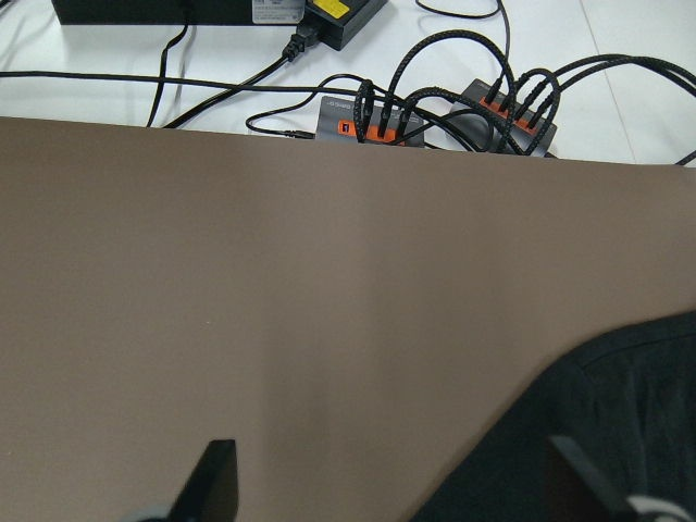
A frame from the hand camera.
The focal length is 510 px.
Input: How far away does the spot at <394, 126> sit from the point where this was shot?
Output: about 40 cm
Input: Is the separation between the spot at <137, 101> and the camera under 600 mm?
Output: yes
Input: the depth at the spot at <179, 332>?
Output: about 26 cm
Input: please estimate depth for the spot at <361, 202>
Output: about 32 cm
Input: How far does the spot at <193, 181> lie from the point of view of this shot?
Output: about 30 cm
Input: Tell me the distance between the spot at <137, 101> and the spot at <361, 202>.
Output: about 20 cm
